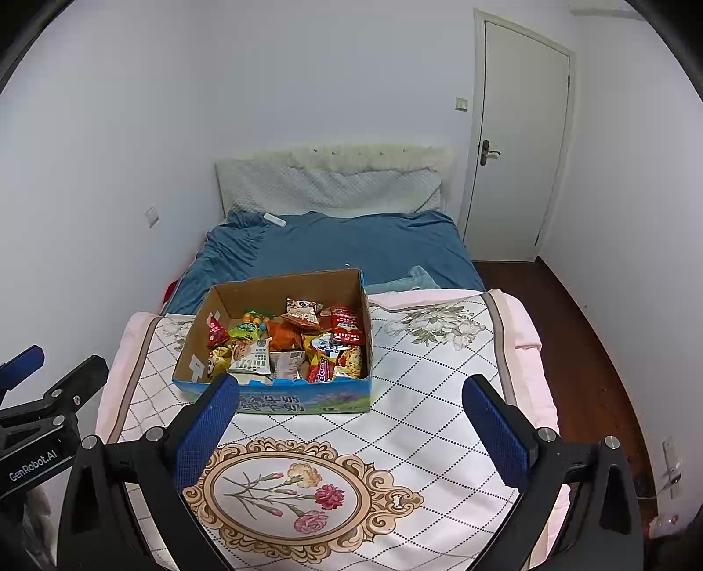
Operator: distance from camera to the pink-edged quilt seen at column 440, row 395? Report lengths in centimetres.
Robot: 39.0 cm
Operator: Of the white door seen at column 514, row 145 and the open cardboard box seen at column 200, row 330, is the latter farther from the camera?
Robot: no
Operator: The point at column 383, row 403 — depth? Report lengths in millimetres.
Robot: 426 mm
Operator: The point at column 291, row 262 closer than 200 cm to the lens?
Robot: yes
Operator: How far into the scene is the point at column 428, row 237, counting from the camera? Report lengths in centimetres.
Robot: 142.2 cm
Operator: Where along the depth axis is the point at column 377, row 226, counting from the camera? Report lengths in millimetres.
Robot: 1543 mm
